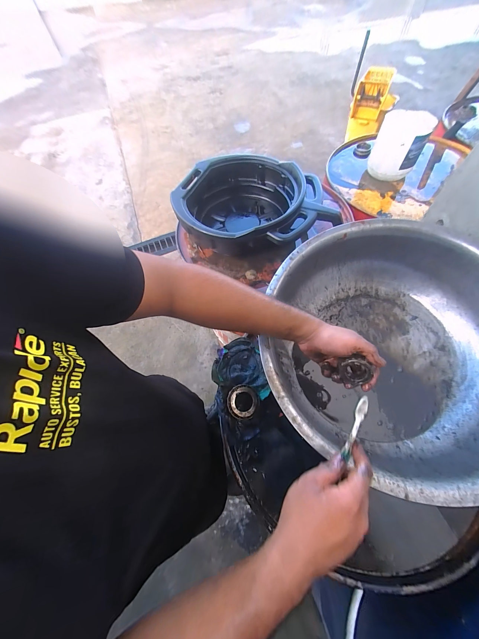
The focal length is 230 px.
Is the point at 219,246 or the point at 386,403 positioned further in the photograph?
the point at 219,246

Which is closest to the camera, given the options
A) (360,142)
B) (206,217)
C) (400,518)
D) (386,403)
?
(400,518)

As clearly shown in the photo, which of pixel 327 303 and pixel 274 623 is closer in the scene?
pixel 274 623

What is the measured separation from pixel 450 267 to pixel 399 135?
585 mm

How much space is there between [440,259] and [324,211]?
0.983ft

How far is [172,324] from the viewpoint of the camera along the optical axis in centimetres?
157.4

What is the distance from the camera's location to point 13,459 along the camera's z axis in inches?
5.85

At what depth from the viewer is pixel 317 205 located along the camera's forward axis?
25.58 inches

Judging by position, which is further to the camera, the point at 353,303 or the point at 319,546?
the point at 353,303

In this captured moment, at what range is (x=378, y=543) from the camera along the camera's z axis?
397 mm

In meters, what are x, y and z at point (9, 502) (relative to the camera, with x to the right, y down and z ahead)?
(-0.141, 0.112, 0.141)

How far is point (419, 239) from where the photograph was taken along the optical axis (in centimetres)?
51.7

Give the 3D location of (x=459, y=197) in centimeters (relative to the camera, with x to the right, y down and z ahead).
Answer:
(47.8, -26.5, 50.0)

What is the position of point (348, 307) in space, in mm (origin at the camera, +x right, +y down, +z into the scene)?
(286, -33, 605)

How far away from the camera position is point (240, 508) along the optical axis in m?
1.11

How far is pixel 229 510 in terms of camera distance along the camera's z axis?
1.11 meters

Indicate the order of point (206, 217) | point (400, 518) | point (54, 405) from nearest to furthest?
point (54, 405)
point (400, 518)
point (206, 217)

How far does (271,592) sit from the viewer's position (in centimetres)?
22.5

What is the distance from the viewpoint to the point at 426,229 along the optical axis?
50.7 centimetres

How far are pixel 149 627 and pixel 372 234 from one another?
28.37 inches

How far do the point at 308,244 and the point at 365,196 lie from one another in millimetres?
557

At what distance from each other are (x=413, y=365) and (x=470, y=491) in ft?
0.86

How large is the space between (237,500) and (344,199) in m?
1.42
